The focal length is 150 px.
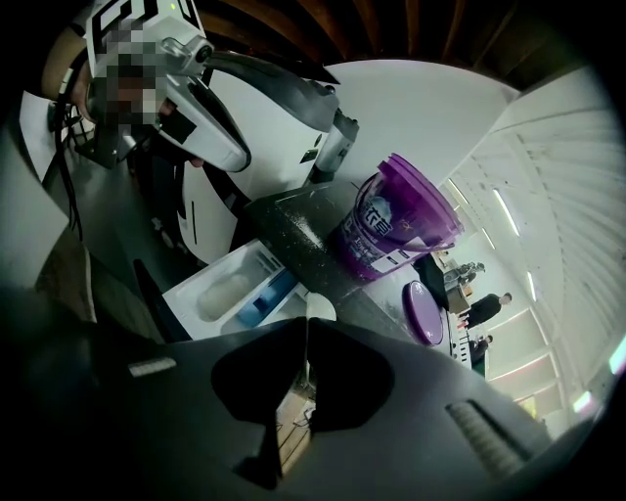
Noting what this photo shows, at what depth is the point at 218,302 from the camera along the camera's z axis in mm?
187

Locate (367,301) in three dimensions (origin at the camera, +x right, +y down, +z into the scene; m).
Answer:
(0.088, 0.087, 0.214)

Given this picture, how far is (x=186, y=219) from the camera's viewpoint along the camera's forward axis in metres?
0.507

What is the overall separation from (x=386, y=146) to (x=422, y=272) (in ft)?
4.045

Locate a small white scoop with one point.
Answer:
(318,306)

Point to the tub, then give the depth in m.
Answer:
(398, 223), 0.170 m

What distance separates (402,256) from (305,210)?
0.180 m

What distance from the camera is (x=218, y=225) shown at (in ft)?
1.582

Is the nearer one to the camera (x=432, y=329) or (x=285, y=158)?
(x=432, y=329)

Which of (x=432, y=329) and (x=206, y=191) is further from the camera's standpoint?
(x=206, y=191)

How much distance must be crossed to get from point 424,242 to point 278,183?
429 millimetres

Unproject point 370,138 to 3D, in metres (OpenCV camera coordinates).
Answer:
(0.538, -0.969, 1.114)

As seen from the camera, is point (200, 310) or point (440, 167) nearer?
point (200, 310)

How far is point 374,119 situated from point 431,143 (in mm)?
537

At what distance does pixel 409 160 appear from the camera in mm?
1066

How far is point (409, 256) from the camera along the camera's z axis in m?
0.190

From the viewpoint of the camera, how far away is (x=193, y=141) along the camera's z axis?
3.11 inches

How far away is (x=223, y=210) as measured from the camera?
43.8 centimetres

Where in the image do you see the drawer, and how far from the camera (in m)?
[233,291], 0.209 m

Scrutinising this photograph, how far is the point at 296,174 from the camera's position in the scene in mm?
523
